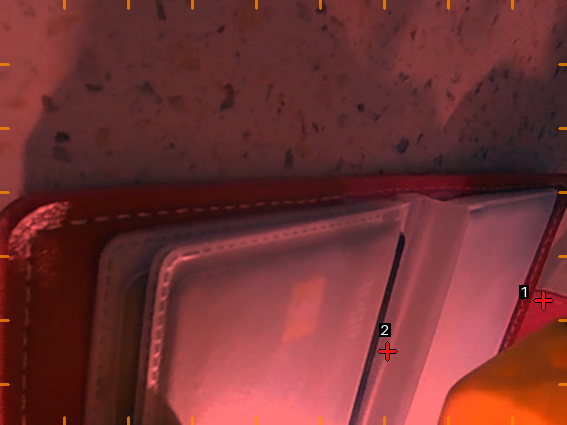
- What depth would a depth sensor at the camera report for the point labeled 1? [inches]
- 7.6 in
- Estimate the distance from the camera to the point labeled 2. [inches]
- 5.0 in
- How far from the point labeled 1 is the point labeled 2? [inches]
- 3.6 in
